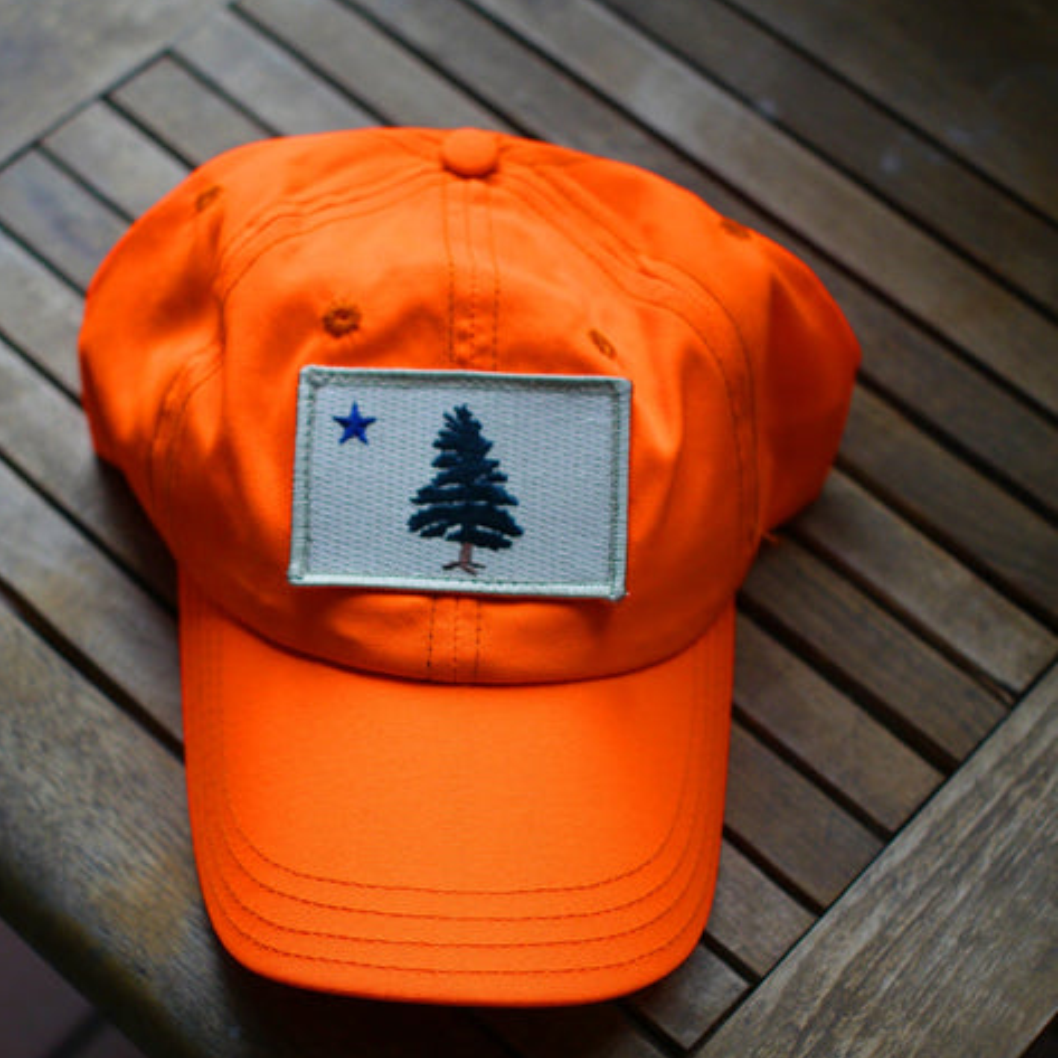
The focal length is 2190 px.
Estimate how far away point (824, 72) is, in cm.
70.0
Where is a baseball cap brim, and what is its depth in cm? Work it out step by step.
Location: (455, 817)
Edge pixels: (191, 795), (719, 844)
Apparent span = sqrt((719 - 191)**2 + (844 - 795)**2) = 530 px
Actual span ~ 13.1 cm
Distance = focal length * actual span / apparent span = 2190 * 13.1 / 530 = 54.1 cm
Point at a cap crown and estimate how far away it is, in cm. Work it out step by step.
Location: (477, 312)
Edge pixels: (81, 338), (839, 419)
Apparent span = sqrt((839 - 81)**2 + (419 - 338)**2) = 762 px
Actual span ~ 19.4 cm
Distance = focal length * actual span / apparent span = 2190 * 19.4 / 762 = 55.8 cm
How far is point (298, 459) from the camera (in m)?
0.536
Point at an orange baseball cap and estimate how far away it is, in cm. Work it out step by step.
Location: (457, 544)
Edge pixels: (444, 135), (477, 1000)
Apparent span = sqrt((477 - 444)**2 + (1000 - 135)**2) = 866 px
Actual span ~ 21.5 cm
Distance = focal length * actual span / apparent span = 2190 * 21.5 / 866 = 54.4 cm
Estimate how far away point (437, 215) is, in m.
0.556
